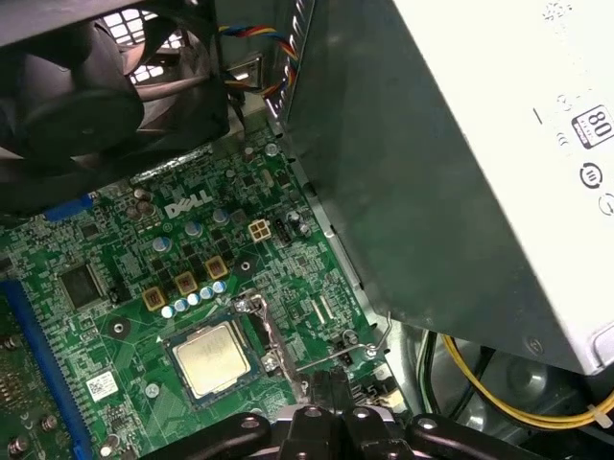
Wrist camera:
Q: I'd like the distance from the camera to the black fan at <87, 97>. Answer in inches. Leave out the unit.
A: 4
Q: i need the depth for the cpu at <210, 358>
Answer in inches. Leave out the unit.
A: 8
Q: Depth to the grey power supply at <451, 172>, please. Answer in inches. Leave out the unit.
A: 4
